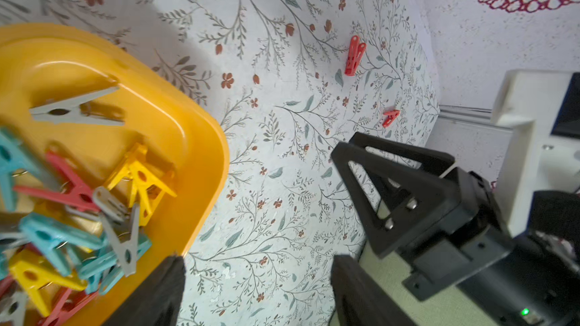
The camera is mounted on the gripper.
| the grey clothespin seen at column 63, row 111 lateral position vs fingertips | Left 146 mm. |
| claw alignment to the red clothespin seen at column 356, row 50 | Right 151 mm; up 46 mm. |
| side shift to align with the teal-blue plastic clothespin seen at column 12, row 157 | Left 172 mm. |
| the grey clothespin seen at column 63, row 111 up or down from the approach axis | Up. |
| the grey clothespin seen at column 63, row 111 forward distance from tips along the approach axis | 94 mm. |
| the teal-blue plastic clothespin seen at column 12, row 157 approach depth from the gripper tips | 70 mm. |
